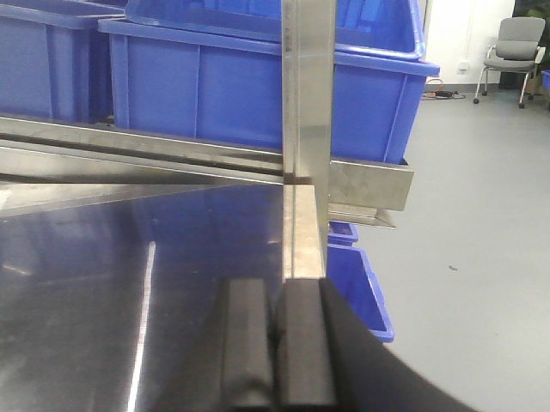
Of the surface at 440,299 and the surface at 84,95, the one in front from the camera's view is the surface at 84,95.
Checking the surface at 298,299 against the surface at 52,369, the one with less depth is the surface at 298,299.
The depth of the surface at 289,44 is 53.1 cm.
Given the surface at 28,15 and the surface at 456,244, the farther one from the lens is the surface at 456,244.
The 3D distance between the surface at 456,244 and the surface at 289,44 comes to 154.7 cm.
In the real scene, the surface at 28,15 and the surface at 440,299 are separated by 141.9 cm, point to point.
The distance separating the surface at 298,299 and the surface at 52,369 is roughly 25.2 cm.
